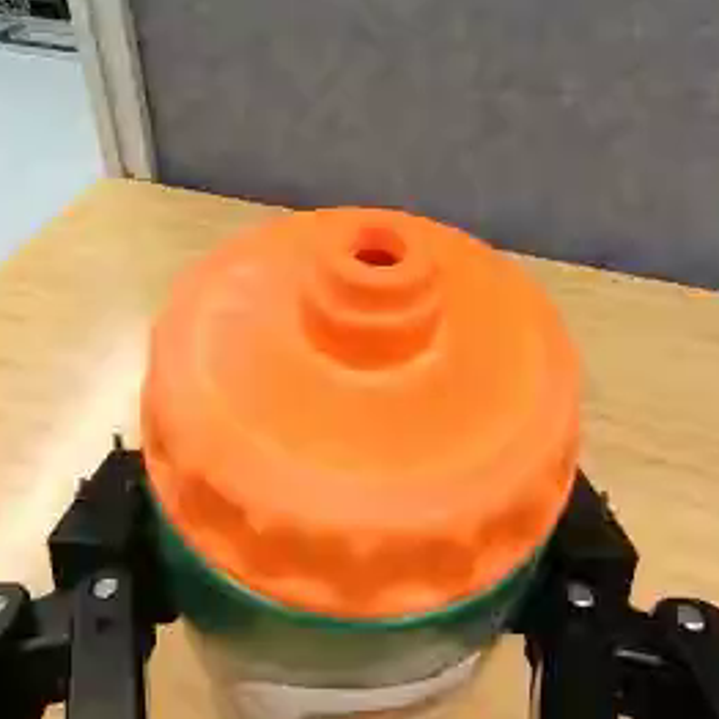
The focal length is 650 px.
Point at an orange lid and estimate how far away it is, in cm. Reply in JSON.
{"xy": [360, 385], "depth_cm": 8.9}
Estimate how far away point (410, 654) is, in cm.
9.7
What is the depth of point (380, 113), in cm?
49.7
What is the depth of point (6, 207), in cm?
180.2
